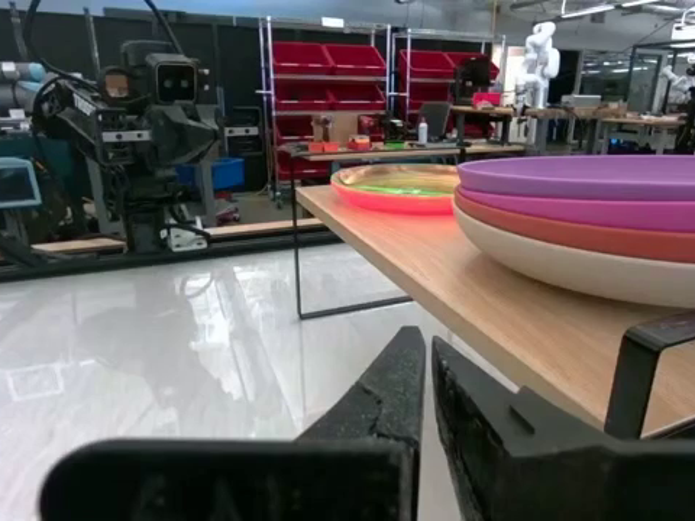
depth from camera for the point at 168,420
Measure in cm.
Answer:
36.1 cm
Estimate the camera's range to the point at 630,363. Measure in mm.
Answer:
116 mm
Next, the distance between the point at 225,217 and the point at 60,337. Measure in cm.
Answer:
313.1 cm
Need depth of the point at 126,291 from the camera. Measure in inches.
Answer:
22.9 in
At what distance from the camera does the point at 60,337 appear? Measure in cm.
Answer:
47.9 cm
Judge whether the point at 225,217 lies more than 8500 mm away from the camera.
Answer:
no
